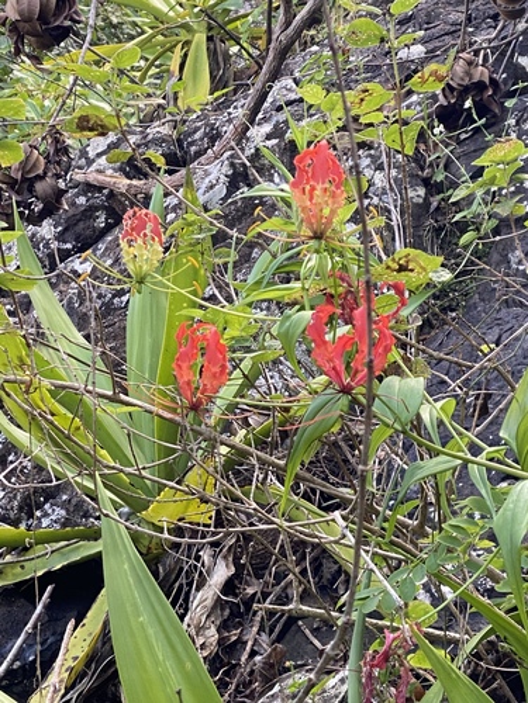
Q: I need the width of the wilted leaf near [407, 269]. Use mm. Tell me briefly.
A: Roughly 30 millimetres.
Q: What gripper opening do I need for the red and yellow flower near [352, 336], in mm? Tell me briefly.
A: My estimate is 72 millimetres.
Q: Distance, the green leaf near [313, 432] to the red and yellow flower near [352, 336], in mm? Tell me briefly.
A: Close to 71 millimetres.
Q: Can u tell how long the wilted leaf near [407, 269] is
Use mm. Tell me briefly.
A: I'd say 52 millimetres.
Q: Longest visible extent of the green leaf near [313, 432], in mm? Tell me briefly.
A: 87 millimetres or so.
